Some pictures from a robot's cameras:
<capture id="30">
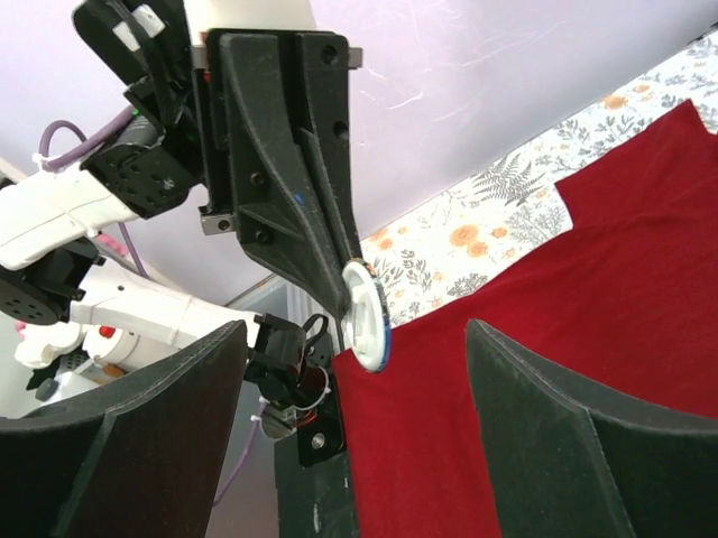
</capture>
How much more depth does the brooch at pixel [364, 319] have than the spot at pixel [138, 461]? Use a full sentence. Subtracting the depth of the spot at pixel [138, 461] from that of the brooch at pixel [364, 319] gives 9 cm.
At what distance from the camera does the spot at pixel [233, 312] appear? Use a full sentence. The camera sees the spot at pixel [233, 312] at a depth of 52 cm.
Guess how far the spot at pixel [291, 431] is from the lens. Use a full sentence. The spot at pixel [291, 431] is at a depth of 61 cm.
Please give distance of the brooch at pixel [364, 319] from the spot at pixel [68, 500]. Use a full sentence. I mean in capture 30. From the brooch at pixel [364, 319] to the spot at pixel [68, 500] it is 11 cm.
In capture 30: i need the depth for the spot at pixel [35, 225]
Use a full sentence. Measured from the camera, the spot at pixel [35, 225] is 37 cm away.
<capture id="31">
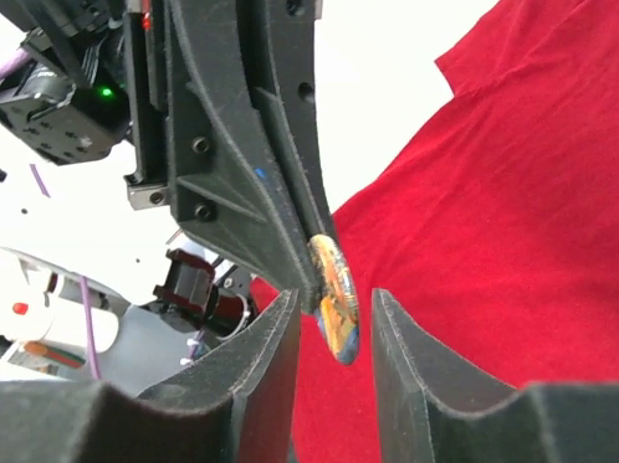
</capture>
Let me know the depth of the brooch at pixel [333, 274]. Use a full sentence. The camera sees the brooch at pixel [333, 274] at a depth of 16 cm.
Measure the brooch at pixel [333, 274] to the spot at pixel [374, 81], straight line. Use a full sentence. The brooch at pixel [333, 274] and the spot at pixel [374, 81] sit about 64 cm from each other.
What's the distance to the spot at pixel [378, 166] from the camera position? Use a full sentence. The z-distance from the camera to the spot at pixel [378, 166] is 64 cm.
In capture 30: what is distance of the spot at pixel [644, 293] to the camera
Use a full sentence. In camera coordinates, the spot at pixel [644, 293] has a depth of 46 cm.
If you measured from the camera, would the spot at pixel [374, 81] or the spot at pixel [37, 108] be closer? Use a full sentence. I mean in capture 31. Checking the spot at pixel [374, 81] against the spot at pixel [37, 108], the one with less depth is the spot at pixel [37, 108].
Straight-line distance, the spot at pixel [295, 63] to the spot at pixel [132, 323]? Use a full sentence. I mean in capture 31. The segment joining the spot at pixel [295, 63] and the spot at pixel [132, 323] has a length of 81 cm.
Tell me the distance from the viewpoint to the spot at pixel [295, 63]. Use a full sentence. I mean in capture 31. The distance between the camera and the spot at pixel [295, 63] comes out to 19 cm.
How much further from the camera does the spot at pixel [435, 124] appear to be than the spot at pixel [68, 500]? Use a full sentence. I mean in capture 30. The depth of the spot at pixel [435, 124] minus the depth of the spot at pixel [68, 500] comes out to 67 cm.
